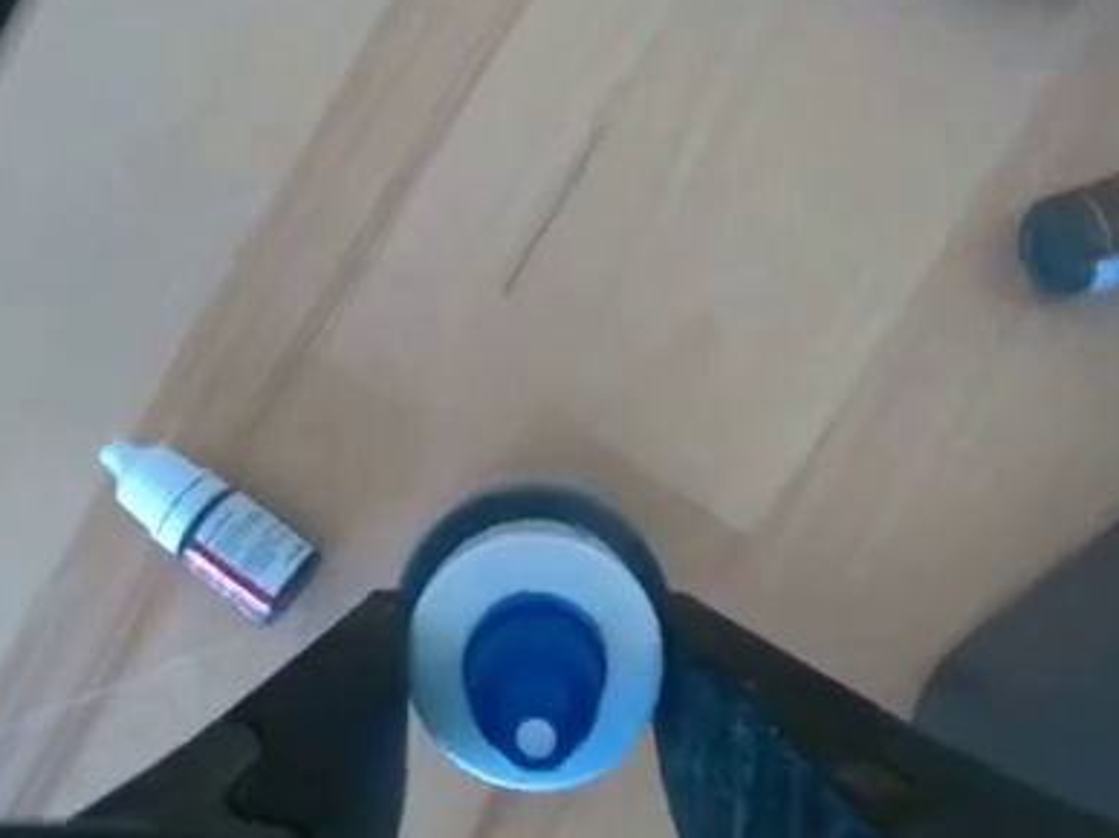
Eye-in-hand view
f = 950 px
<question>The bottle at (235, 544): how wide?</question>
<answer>1.7 cm.</answer>
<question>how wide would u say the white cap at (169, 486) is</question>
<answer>1.5 cm.</answer>
